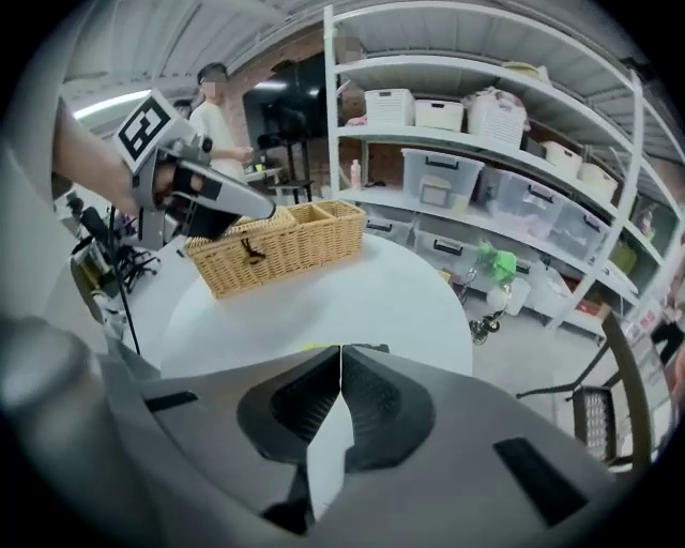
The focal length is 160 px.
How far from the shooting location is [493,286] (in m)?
0.834

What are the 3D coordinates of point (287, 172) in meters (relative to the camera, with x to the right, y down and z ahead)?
(-0.733, -1.284, 1.891)

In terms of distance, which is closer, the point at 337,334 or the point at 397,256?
the point at 337,334

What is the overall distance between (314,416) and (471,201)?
147.8 cm

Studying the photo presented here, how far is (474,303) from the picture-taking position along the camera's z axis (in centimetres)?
102.4

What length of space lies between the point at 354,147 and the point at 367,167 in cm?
24.7

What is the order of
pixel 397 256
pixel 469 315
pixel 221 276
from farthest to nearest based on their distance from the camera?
1. pixel 469 315
2. pixel 397 256
3. pixel 221 276

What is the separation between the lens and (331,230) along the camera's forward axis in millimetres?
274

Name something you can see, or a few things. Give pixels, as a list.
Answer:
- knife [314,345]

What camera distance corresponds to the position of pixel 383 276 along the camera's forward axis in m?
0.291

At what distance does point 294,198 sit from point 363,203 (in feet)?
3.107

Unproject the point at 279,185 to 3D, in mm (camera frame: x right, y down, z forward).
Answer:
(-633, -848, 1460)

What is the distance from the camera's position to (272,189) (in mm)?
2139

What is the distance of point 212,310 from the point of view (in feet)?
0.726

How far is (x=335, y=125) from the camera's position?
2.689ft

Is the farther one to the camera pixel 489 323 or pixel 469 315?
pixel 469 315

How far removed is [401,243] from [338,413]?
3.559 ft

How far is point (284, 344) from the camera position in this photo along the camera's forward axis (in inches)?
7.45
